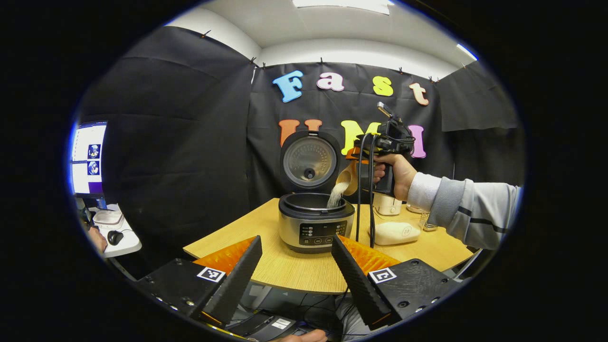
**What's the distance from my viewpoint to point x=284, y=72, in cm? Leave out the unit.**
109.3

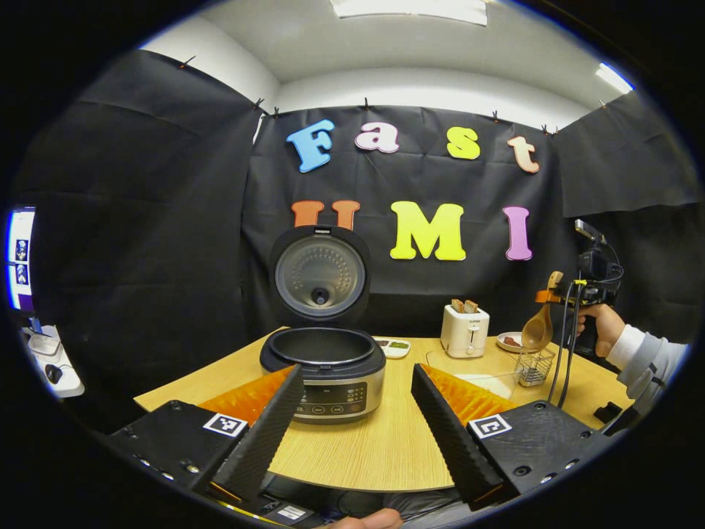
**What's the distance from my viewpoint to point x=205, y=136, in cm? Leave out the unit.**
75.4

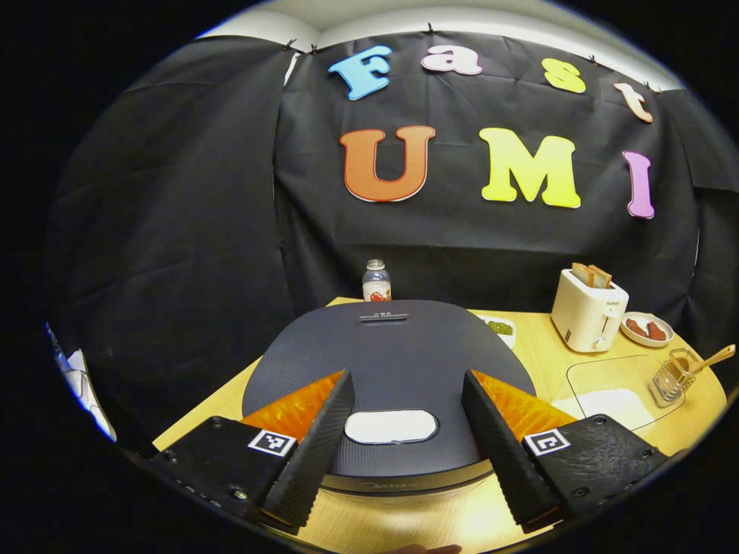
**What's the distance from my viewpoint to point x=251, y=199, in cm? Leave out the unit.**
74.5

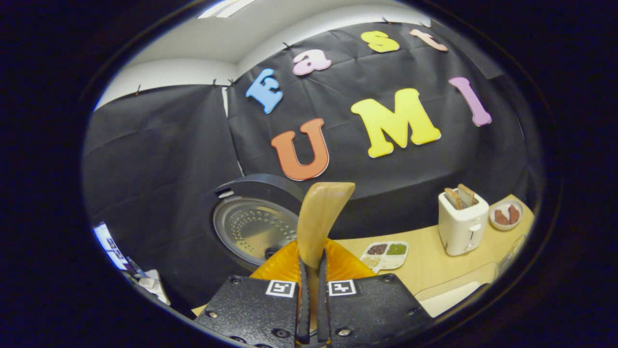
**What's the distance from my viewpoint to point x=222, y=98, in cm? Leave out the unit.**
89.0

